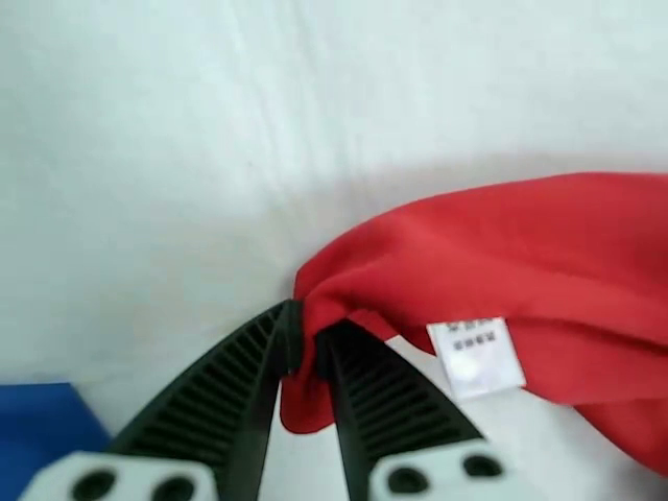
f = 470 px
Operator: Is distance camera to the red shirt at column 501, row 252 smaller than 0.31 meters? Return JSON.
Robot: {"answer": true}
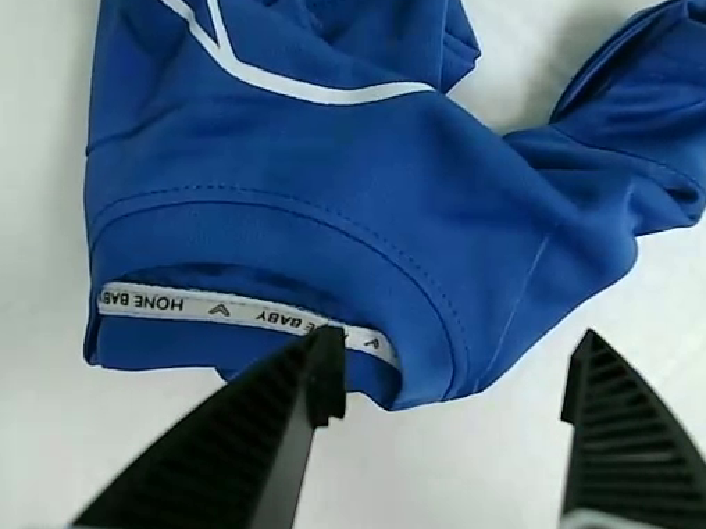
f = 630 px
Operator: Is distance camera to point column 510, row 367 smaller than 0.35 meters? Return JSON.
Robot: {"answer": true}
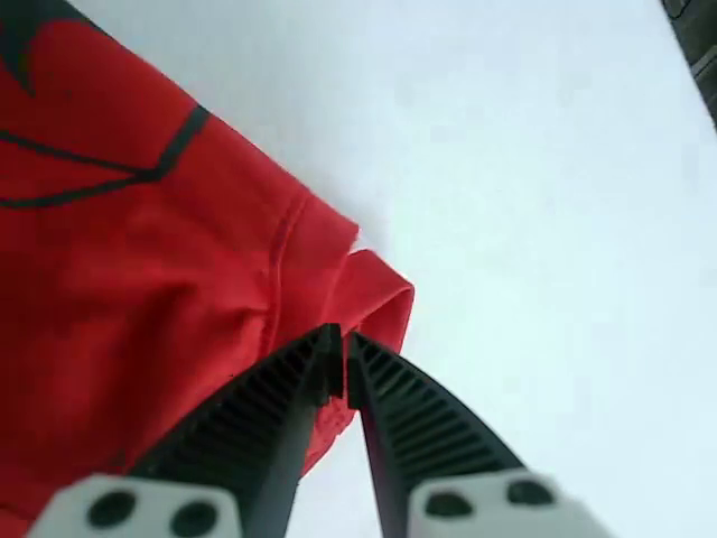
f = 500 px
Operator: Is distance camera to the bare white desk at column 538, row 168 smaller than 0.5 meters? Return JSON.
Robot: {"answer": true}
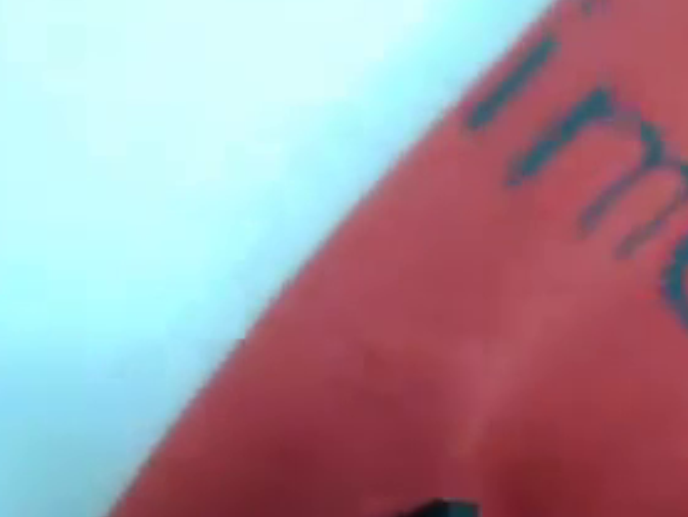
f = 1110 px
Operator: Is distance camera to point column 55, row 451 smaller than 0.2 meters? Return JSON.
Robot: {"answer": true}
